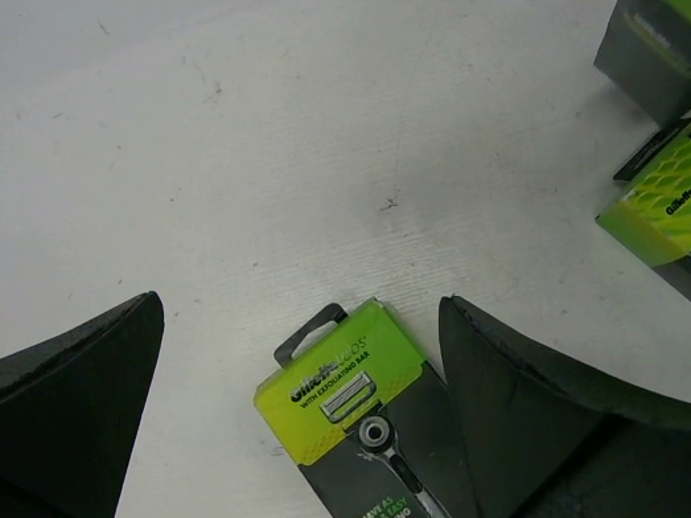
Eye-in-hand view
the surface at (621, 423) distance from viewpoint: 0.064 m
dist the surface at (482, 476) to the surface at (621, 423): 0.056 m
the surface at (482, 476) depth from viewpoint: 0.113 m
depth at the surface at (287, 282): 0.374 m
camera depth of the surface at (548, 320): 0.337 m
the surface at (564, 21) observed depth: 0.363 m
